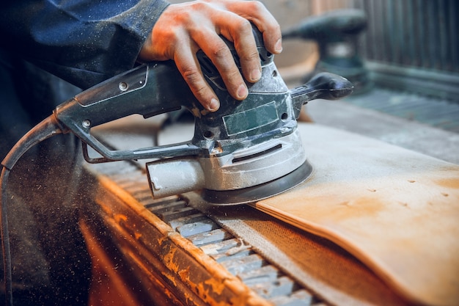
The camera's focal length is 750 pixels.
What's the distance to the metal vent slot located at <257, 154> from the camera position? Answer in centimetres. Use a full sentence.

Seen from the camera, the metal vent slot located at <257, 154> lies at a depth of 98.8 cm.

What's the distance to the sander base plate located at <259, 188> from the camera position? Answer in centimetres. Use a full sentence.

Seen from the camera, the sander base plate located at <259, 188> lies at a depth of 98.6 cm.

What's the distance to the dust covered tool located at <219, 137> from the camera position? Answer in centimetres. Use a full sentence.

Seen from the camera, the dust covered tool located at <219, 137> lies at a depth of 98.9 cm.

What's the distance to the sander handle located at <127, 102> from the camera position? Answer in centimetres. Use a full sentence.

Seen from the camera, the sander handle located at <127, 102> lies at a depth of 98.0 cm.

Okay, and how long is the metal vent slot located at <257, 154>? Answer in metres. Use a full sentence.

The object referred to as the metal vent slot located at <257, 154> is roughly 0.068 m long.

